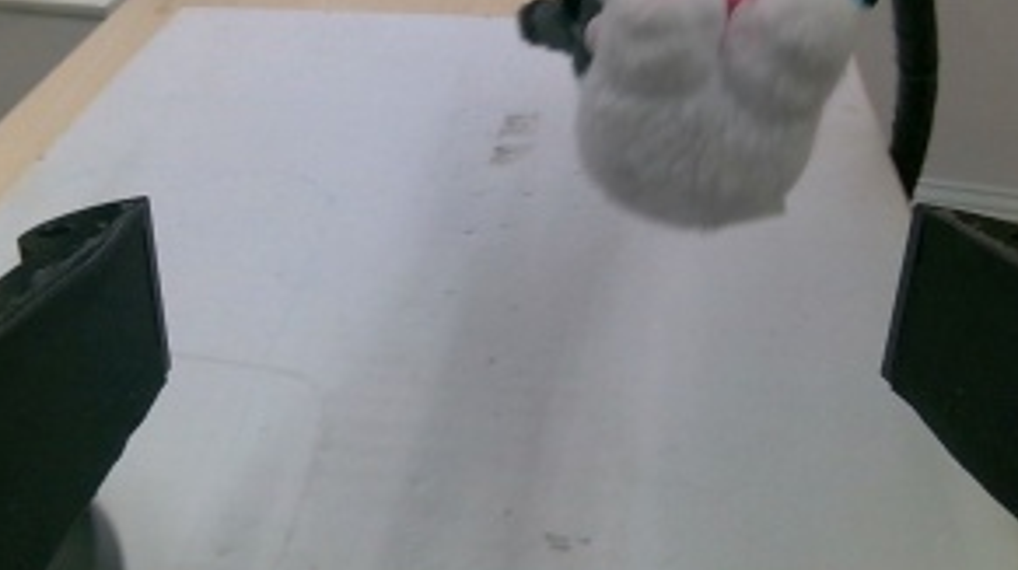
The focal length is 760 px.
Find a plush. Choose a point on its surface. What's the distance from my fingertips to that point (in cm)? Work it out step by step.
Where the fingertips would meet: pixel (512, 239), depth ≈ 11.4 cm
Plush: pixel (718, 40), depth ≈ 14.1 cm
Ahead = object depth − fingertip depth = 14.1 − 11.4 = 2.7 cm
Right of the fingertips ≈ 4.1 cm
Down from the fingertips ≈ -3.5 cm
Distance = √(ahead² + right² + down²) = √(2.7² + 4.1² + (-3.5)²) = 6.0 cm
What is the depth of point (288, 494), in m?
0.301
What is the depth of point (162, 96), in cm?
52.3
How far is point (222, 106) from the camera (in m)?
0.508
